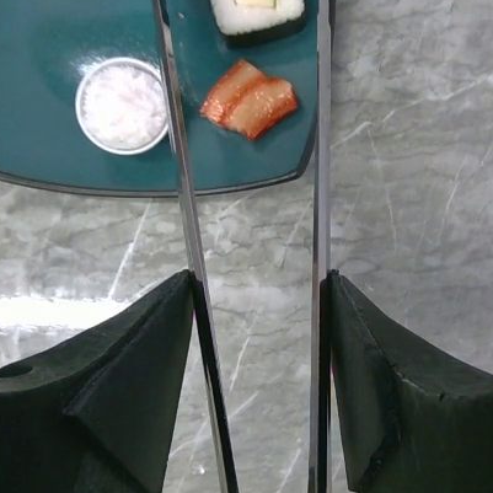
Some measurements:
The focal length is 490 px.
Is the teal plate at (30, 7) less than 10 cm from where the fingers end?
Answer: No.
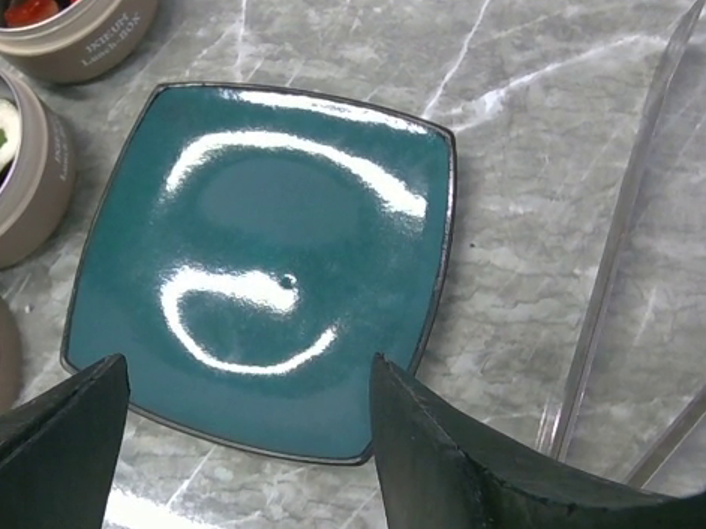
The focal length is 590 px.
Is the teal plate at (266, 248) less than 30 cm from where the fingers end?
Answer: Yes.
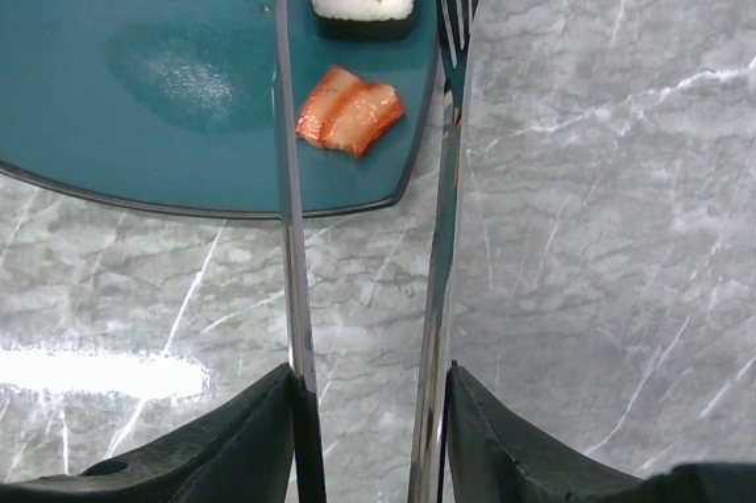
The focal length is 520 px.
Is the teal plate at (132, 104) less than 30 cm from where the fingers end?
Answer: Yes.
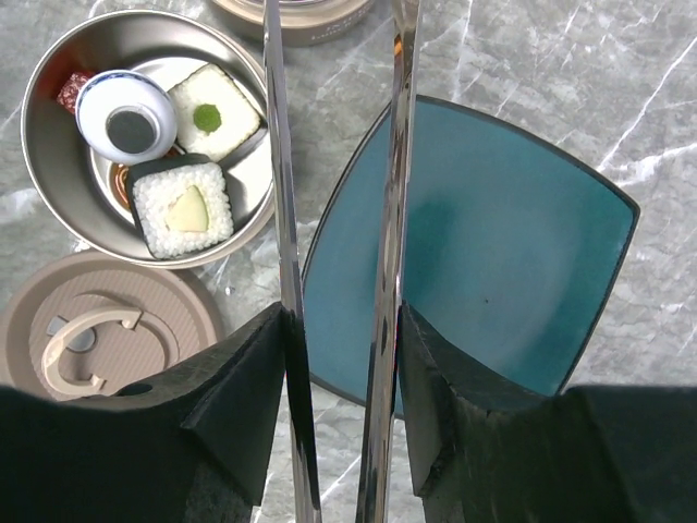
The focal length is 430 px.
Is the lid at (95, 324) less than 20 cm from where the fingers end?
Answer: Yes.
